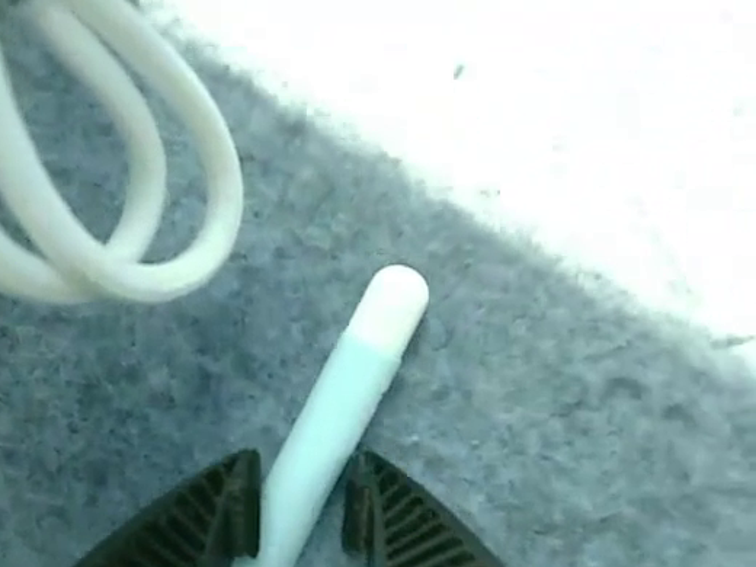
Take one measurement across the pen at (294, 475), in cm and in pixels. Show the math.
True size ≈ 1.2 cm
Opposite edges: (273, 464), (329, 493)
Size in the image = √((329 − 273)² + (493 − 464)²) = 63 px
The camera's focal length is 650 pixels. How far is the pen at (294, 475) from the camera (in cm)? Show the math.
Distance from the camera = focal length × true size / size in the image = 650 × 1.2 / 63 = 12.4 cm
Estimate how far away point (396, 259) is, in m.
0.12
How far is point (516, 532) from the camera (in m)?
0.12
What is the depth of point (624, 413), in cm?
11.6
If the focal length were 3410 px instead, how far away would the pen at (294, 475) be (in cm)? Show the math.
Distance from the camera = focal length × true size / size in the image = 3410 × 1.2 / 63 = 65.0 cm
